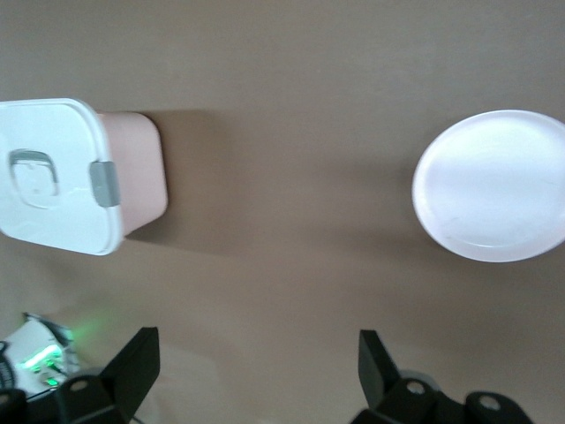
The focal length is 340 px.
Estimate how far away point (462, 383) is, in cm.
50.2
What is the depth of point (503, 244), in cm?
42.6
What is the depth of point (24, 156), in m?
0.545
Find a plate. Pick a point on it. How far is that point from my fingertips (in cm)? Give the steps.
Where the fingertips would meet: at (262, 337), depth: about 16.4 cm
Plate: at (489, 181), depth: about 41.6 cm
Forward = object depth - fingertip depth = 41.6 - 16.4 = 25.2 cm
Right of the fingertips: about 26.2 cm
Down from the fingertips: about -9.9 cm
Straight-line distance = sqrt(forward^2 + right^2 + down^2) = sqrt(25.2^2 + 26.2^2 + (-9.9)^2) = 37.7 cm
